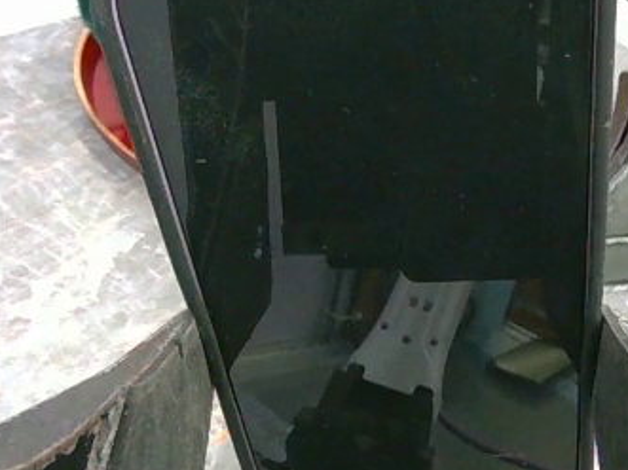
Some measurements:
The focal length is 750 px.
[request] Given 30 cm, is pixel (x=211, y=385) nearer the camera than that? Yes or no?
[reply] Yes.
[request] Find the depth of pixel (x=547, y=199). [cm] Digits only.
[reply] 11.9
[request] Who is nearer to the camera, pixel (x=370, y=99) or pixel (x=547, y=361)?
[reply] pixel (x=370, y=99)
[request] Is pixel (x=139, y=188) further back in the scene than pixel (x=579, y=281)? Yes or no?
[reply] Yes.
